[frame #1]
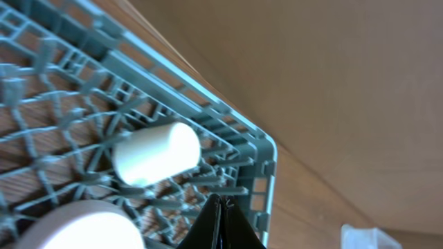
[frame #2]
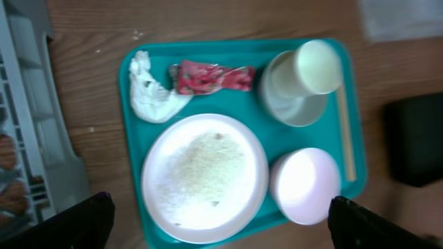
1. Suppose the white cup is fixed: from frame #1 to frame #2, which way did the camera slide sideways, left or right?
left
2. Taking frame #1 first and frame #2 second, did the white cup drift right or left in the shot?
right
